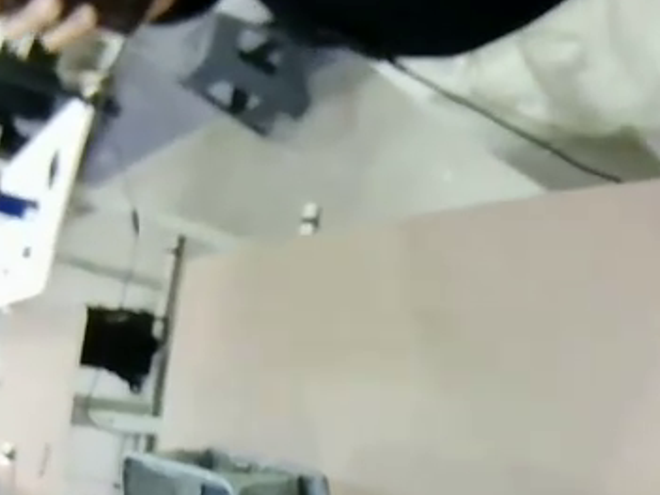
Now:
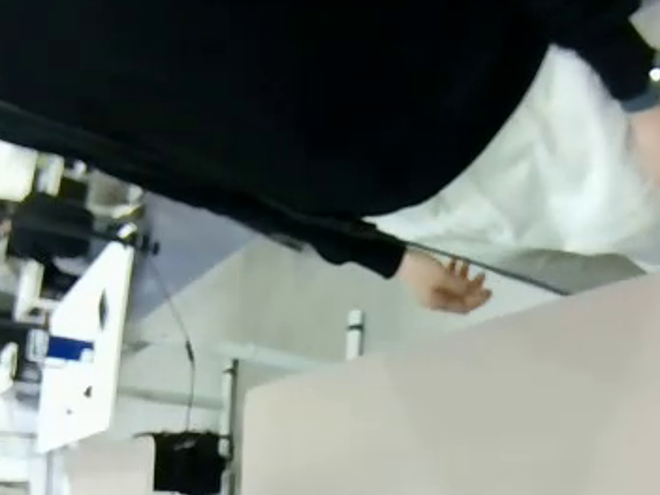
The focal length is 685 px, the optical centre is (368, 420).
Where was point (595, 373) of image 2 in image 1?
[560, 282]
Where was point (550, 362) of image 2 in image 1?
[513, 264]
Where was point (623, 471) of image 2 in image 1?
[576, 388]
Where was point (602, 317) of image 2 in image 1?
[576, 225]
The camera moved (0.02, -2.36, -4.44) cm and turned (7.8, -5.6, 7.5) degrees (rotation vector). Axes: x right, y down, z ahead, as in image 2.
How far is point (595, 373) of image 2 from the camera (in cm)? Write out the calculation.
Match in image 1: (560, 282)
Lens distortion: too large to triangulate
Depth by eye ≈ 62.9 cm
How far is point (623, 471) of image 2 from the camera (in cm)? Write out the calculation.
Match in image 1: (576, 388)
Lens distortion: too large to triangulate
Depth by eye ≈ 58.7 cm
